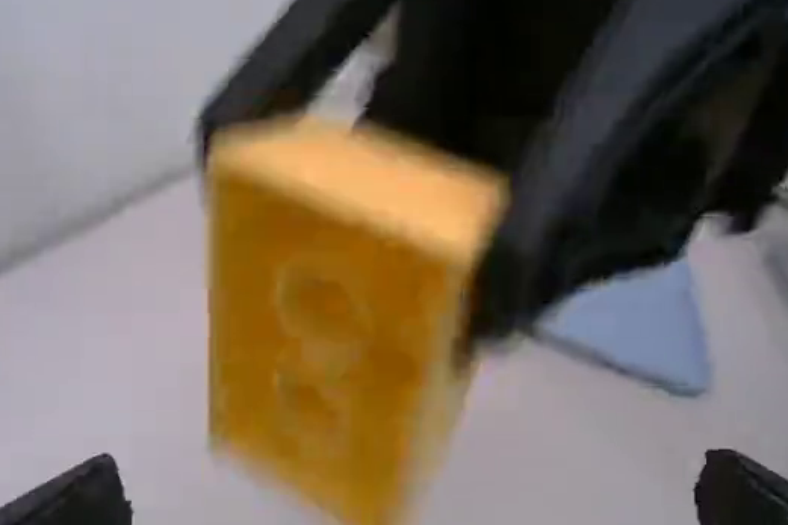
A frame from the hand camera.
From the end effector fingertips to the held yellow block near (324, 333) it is 4.4 centimeters.
